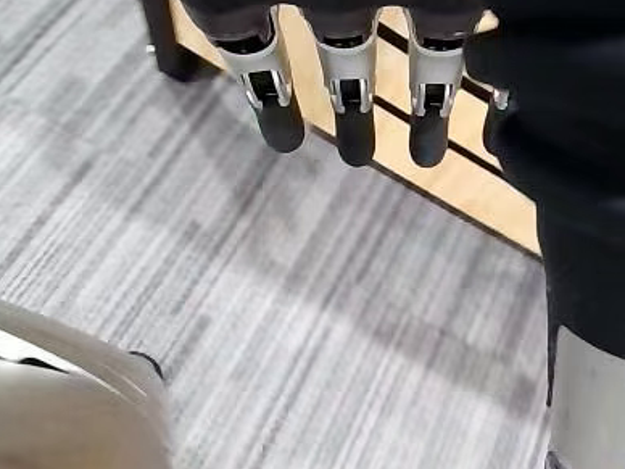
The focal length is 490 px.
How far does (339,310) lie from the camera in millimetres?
693

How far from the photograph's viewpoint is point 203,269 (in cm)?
70.5

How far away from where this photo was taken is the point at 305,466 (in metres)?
0.629

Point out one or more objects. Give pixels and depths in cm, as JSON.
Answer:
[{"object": "floor", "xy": [281, 392], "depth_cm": 65.6}, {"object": "wooden stand", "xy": [442, 190], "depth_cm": 72.8}]

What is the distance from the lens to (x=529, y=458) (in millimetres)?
636

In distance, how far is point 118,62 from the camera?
80.4cm

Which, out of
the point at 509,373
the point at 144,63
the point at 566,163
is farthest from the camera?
the point at 144,63

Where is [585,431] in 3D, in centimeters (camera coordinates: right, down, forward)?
(5.4, 3.9, 8.6)

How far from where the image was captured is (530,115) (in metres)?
0.063

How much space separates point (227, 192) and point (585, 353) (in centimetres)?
69.3

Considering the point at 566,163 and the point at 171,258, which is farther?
the point at 171,258

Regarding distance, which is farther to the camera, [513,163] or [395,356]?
[395,356]

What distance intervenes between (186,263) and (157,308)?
0.229 ft

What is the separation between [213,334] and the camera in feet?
2.222

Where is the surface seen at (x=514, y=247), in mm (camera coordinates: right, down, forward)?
(319, 19, 732)

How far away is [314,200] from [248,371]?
10.33 inches

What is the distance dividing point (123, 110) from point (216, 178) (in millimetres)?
161

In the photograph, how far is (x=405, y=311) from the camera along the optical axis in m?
0.696
